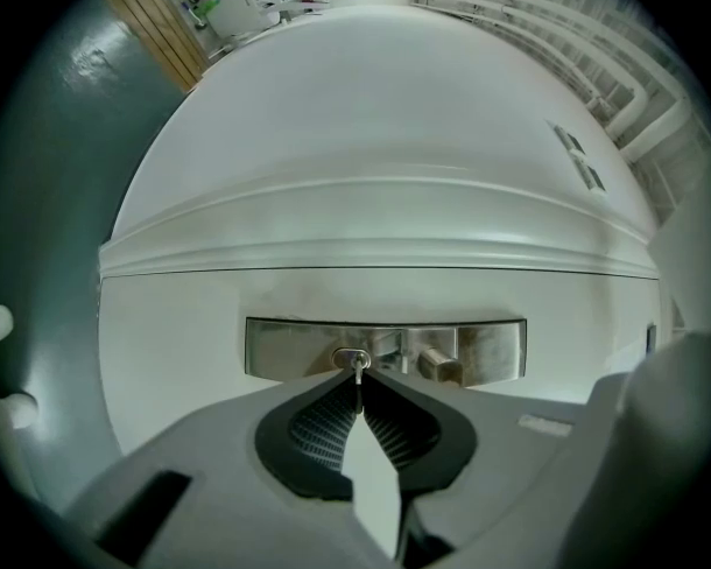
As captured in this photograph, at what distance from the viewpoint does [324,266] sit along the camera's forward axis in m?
0.18

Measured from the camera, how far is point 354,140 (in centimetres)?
19.4

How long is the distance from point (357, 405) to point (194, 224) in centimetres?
30.7

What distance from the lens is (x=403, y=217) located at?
0.17 metres

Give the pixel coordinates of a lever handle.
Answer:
(440, 366)

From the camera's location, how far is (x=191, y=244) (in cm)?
19.7

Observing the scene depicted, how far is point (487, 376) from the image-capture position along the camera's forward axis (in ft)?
0.47

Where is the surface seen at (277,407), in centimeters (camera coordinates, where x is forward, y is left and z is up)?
(6.0, 3.2, -5.1)

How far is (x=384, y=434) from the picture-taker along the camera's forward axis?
84 millimetres

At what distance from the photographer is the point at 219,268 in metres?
0.19

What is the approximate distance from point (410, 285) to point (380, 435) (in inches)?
5.07

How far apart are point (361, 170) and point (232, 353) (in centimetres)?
25.5

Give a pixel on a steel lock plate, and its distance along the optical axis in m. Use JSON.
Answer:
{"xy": [382, 349], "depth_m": 0.154}

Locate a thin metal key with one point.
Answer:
[357,387]

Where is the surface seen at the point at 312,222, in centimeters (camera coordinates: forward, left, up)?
(17.7, 4.5, 6.6)

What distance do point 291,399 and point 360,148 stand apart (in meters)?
0.25

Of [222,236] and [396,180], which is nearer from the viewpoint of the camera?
[396,180]

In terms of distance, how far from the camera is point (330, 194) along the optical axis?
17.6cm

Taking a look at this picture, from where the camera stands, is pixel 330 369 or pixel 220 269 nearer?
pixel 330 369

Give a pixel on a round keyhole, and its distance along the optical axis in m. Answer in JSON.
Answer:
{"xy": [350, 358], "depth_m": 0.152}
